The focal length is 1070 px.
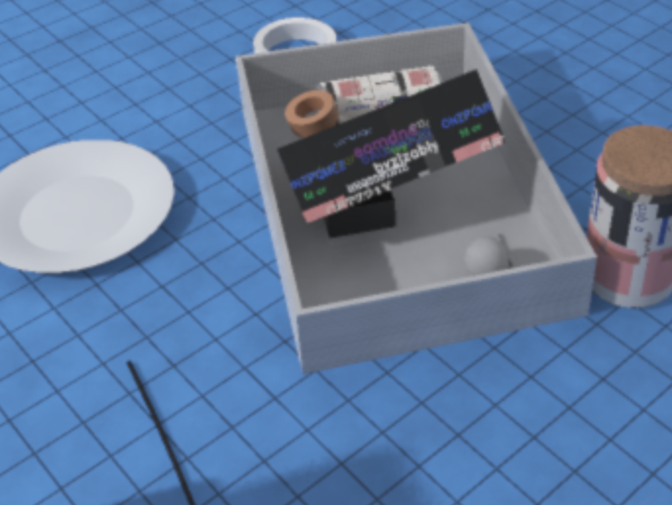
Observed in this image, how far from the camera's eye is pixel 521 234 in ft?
3.368

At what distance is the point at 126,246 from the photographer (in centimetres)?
102.5

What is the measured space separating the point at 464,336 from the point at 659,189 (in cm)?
21.3

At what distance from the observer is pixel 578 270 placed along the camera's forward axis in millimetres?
907

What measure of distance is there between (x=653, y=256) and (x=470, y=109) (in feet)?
0.686

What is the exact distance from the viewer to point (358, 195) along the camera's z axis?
965mm

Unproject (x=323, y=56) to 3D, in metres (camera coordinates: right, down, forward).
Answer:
(-0.014, -0.214, 1.154)

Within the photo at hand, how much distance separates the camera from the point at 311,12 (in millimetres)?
1333

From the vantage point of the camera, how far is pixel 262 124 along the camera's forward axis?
3.836ft

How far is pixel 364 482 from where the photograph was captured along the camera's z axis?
847mm

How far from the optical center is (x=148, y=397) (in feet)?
2.997

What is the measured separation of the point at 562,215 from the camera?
3.121 ft

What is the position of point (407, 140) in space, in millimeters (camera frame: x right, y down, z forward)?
(65, -101, 960)

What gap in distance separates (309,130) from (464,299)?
0.908ft

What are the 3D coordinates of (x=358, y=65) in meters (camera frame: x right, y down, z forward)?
(0.025, -0.207, 1.172)
